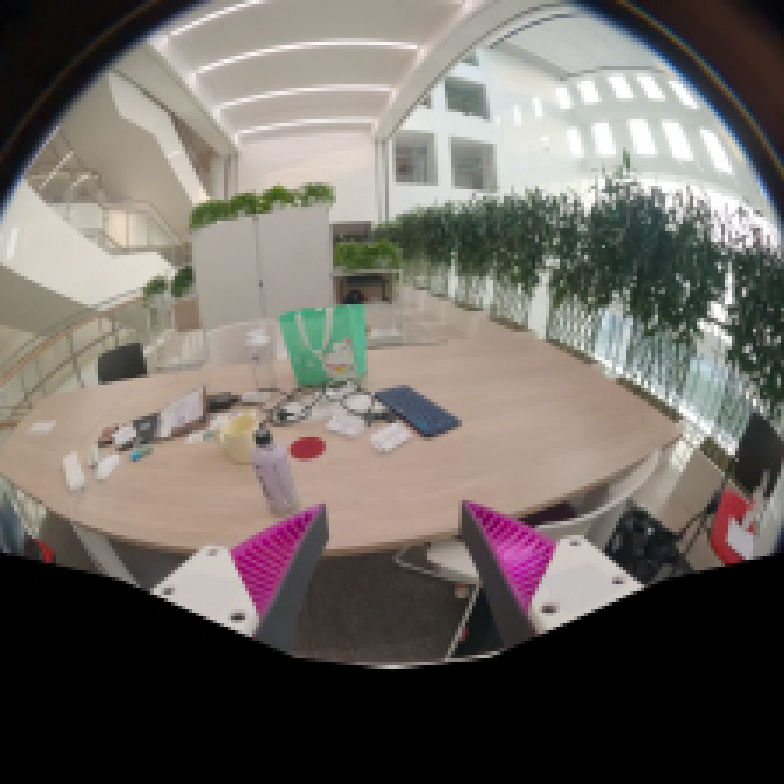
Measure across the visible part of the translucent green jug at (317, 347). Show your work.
Real span ≈ 26.3 cm
Edges: (289, 350), (366, 343)
Apparent span = sqrt((366 - 289)^2 + (350 - 343)^2) = 77 px
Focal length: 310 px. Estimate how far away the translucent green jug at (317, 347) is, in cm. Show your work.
Depth = focal length * real span / apparent span = 310 * 26.3 / 77 = 105.9 cm
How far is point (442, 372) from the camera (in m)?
1.140
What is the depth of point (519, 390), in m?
0.998
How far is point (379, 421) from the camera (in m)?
0.830
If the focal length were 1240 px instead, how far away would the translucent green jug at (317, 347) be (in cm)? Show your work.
Depth = focal length * real span / apparent span = 1240 * 26.3 / 77 = 423.5 cm
